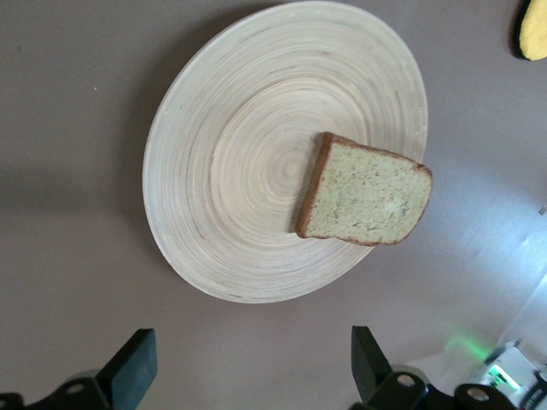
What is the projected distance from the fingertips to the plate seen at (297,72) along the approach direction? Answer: about 14.0 centimeters
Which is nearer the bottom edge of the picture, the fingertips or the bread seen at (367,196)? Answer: the fingertips
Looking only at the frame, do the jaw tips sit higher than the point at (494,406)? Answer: yes
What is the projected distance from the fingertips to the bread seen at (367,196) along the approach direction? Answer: about 20.5 centimeters
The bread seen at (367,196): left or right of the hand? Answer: right
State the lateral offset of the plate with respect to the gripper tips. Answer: 2.8 centimeters right
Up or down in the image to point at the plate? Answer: up
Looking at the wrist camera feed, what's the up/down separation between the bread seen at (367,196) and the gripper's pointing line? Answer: 5.8 centimeters up
